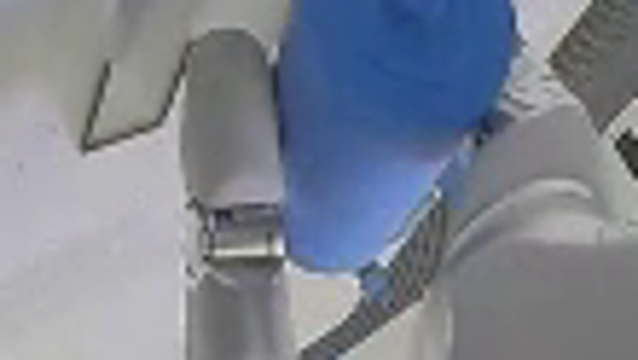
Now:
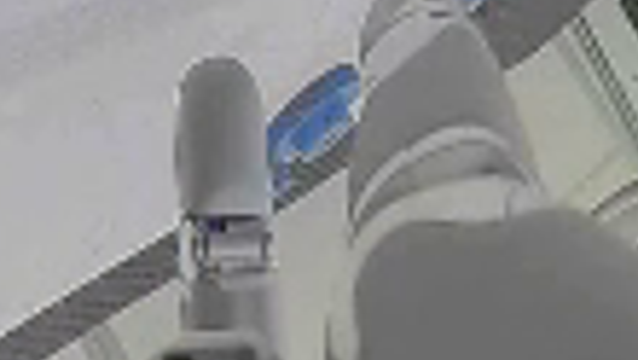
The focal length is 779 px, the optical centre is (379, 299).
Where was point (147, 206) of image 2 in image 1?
out of view
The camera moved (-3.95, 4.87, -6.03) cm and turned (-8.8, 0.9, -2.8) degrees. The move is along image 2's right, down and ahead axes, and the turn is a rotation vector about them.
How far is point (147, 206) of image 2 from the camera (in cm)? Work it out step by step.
In image 1: out of view, so can't triangulate
Depth: about 38.0 cm
